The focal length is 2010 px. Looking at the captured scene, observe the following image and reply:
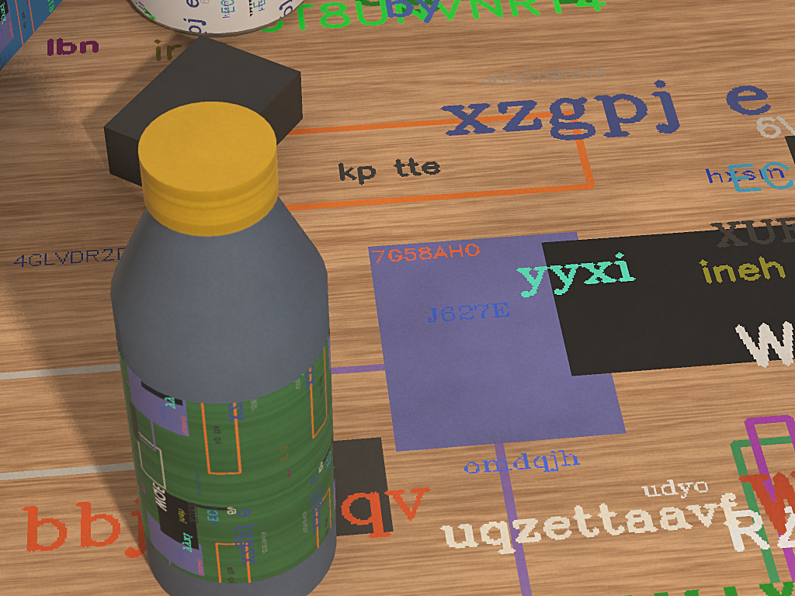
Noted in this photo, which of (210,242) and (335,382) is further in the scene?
(335,382)

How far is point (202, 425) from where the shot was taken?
1.523 ft

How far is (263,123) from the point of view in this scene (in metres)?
0.442

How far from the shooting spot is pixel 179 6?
0.677 meters

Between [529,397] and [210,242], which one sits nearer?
[210,242]

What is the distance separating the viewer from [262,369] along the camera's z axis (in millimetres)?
454

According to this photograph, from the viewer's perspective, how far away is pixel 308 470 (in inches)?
19.28

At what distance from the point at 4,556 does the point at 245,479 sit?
3.52 inches

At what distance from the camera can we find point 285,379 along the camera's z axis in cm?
46.1

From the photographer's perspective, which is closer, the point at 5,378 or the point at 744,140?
the point at 5,378

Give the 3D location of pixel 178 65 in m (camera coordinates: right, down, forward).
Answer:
(-0.070, -0.075, 0.647)

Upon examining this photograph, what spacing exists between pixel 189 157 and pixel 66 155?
22.0 centimetres

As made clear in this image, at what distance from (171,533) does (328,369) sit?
61 mm

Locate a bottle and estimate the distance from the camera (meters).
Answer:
(226, 364), 0.450 meters

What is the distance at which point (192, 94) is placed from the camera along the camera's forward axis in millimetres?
637

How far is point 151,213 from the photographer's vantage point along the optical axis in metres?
0.440

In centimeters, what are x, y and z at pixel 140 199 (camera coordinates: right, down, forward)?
(-8.0, -3.1, 63.1)

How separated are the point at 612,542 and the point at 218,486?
0.116 m
